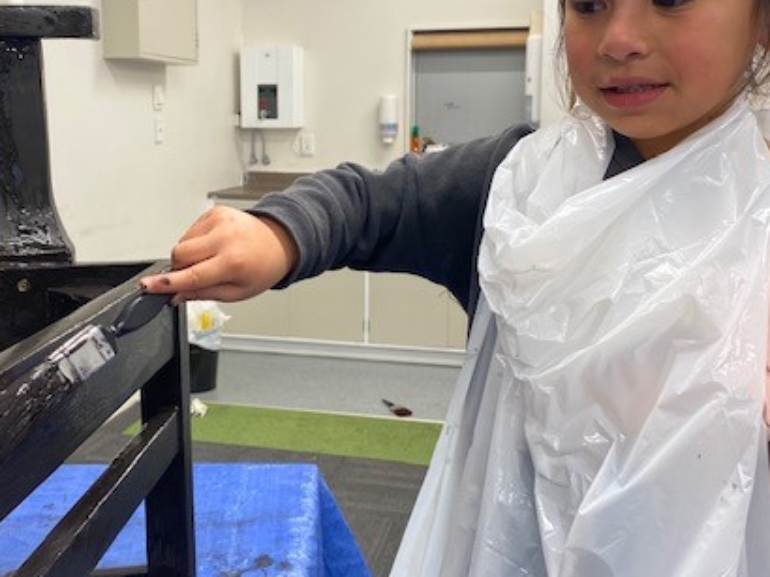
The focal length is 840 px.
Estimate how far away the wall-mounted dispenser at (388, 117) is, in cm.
453.5
